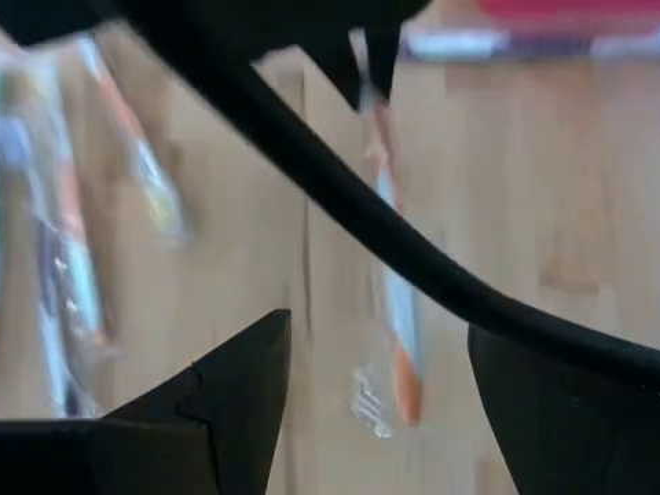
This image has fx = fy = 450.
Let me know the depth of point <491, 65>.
27.2 cm
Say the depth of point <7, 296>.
27.4 cm
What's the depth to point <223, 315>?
26.3 cm
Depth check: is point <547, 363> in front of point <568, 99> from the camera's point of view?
Yes
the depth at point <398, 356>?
25.1 cm
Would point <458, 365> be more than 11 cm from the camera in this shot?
Yes
